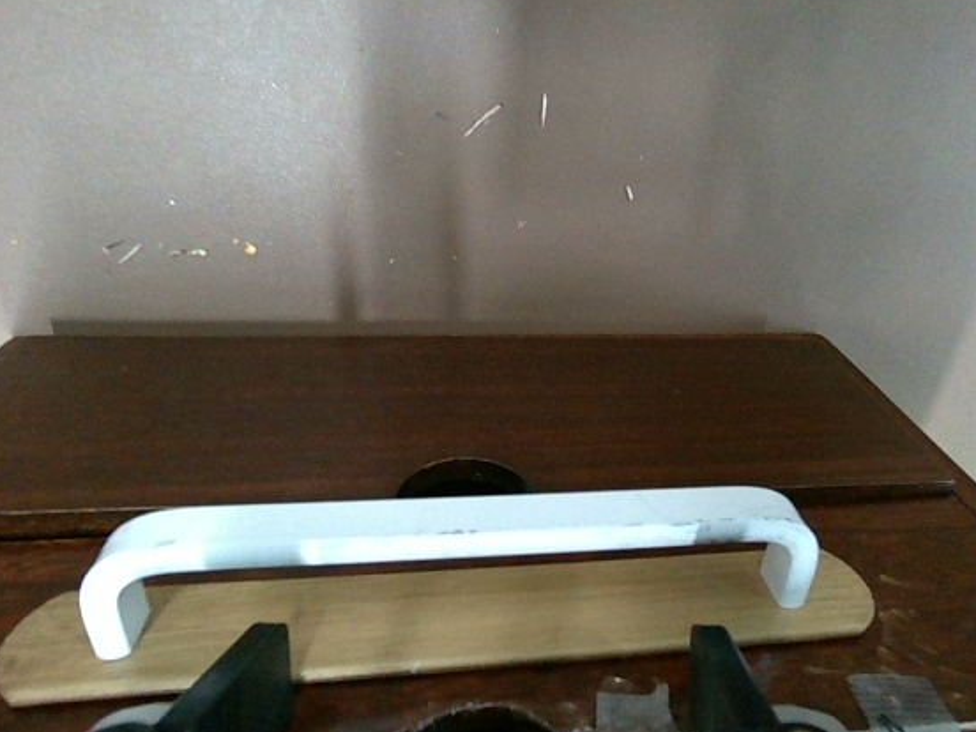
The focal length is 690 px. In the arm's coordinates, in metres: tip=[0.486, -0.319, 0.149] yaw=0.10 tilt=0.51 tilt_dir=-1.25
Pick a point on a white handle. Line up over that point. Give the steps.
White handle: pixel (191, 540)
Spot straight below the gripper: (489, 643)
Error right in the image ~ -0.059 m
Error up in the image ~ 0.040 m
Image right, in the arm's axes = (cos(yaw), sin(yaw)) = (cos(0.10), sin(0.10)) = (0.995, 0.100)
Image up, in the arm's axes = (-sin(yaw), cos(yaw)) = (-0.100, 0.995)
Move = error right * image right + error up * image up = -0.059 * (0.995, 0.100) + 0.040 * (-0.100, 0.995) = (-0.063, 0.034) m
New position = tip + move = (0.486, -0.319) + (-0.063, 0.034) = (0.423, -0.285) m
Length of the move = sqrt((-0.063)**2 + 0.034**2) = 0.072 m
Lined up before moving (within 0.02 m)? 0.072 >= 0.02, so no
